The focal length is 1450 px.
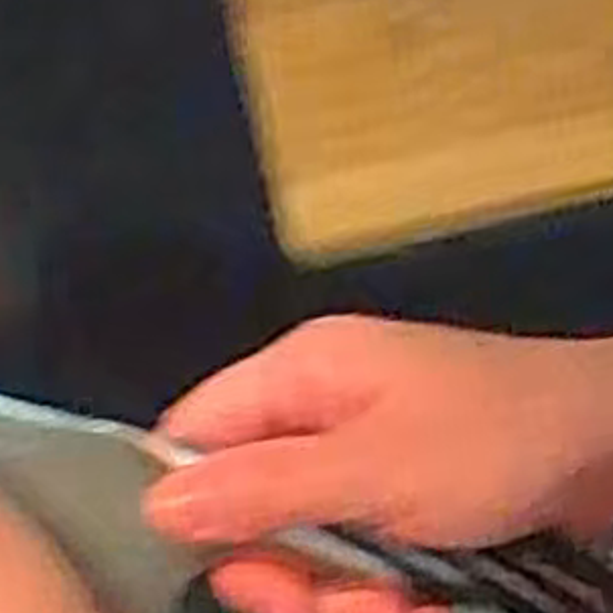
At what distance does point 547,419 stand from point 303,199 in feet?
1.164

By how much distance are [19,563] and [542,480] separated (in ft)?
0.397

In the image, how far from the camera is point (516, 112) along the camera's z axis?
703mm

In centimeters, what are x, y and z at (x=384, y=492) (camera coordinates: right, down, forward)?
(1.8, 4.3, 33.3)

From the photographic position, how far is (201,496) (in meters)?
0.340

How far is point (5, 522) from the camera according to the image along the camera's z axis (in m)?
0.331

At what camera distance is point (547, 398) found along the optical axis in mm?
349

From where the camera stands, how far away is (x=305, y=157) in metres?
0.693

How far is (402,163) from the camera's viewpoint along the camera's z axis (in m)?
0.695

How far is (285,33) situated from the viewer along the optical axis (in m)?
0.730

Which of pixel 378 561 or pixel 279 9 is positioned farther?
pixel 279 9

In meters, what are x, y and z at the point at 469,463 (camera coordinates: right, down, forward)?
(0.038, 0.037, 0.337)

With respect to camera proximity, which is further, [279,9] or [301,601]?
[279,9]

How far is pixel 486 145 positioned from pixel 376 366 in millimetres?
361

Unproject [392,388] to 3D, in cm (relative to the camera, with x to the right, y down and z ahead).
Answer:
(2.1, 2.0, 34.9)

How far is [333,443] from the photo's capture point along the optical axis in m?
0.342

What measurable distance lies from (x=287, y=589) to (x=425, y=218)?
1.174ft

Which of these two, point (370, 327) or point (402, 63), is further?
point (402, 63)

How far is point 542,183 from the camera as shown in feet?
2.281

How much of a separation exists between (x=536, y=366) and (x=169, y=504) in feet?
0.314

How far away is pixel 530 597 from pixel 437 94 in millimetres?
398
